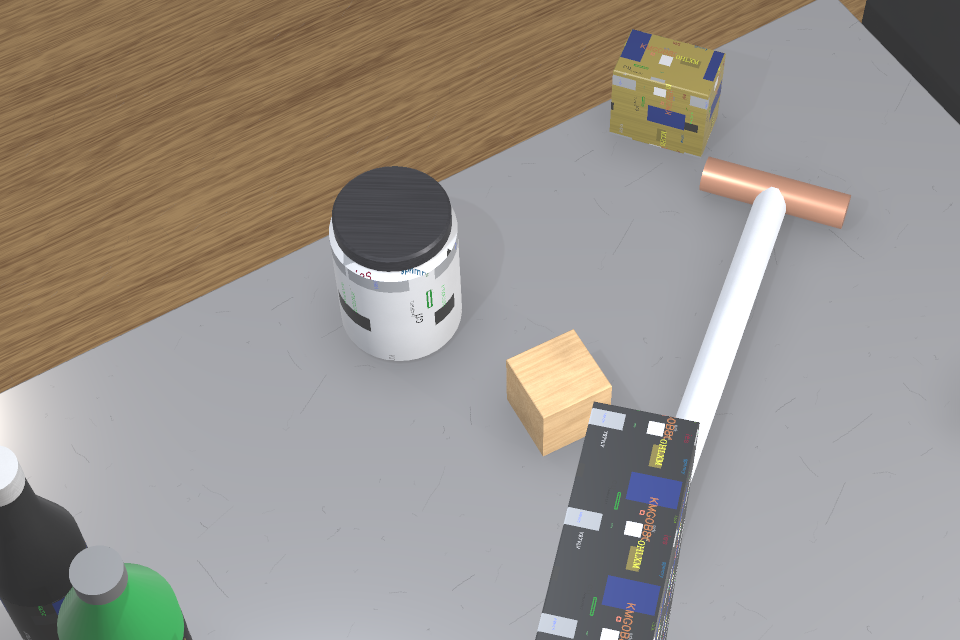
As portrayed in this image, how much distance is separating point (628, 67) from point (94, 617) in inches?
23.46

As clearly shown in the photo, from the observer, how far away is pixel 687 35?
244.5cm

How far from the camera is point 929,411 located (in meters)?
1.280

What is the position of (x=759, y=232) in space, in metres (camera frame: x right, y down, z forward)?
(0.205, -0.064, 1.337)

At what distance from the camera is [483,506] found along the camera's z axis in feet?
4.088

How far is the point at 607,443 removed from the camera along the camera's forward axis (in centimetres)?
91.2

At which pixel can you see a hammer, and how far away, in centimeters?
(747, 271), 131.8 centimeters

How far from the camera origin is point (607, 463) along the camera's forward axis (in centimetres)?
90.6

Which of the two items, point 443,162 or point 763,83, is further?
point 443,162

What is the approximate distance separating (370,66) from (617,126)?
1061mm

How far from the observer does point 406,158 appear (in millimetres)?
2339

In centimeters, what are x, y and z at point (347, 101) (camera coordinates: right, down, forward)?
(-17.4, -28.7, 239.4)

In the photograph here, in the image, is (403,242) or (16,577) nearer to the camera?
(16,577)

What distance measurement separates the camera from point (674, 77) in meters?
1.357

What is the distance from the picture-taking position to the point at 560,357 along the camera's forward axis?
49.15 inches

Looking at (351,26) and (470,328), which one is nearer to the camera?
(470,328)

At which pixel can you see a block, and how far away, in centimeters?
(556, 390), 123.4 centimeters

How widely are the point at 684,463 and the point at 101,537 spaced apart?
1.630 ft

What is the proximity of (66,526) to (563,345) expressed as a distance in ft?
1.201
